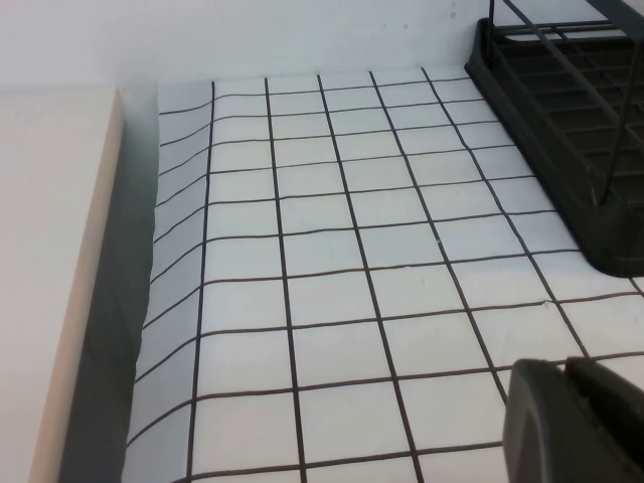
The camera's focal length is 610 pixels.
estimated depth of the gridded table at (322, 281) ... 39 cm
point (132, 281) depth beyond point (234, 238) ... 16 cm
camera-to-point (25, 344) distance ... 35 cm
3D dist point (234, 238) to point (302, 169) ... 9 cm
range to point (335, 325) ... 37 cm
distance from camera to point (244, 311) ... 37 cm
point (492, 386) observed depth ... 34 cm
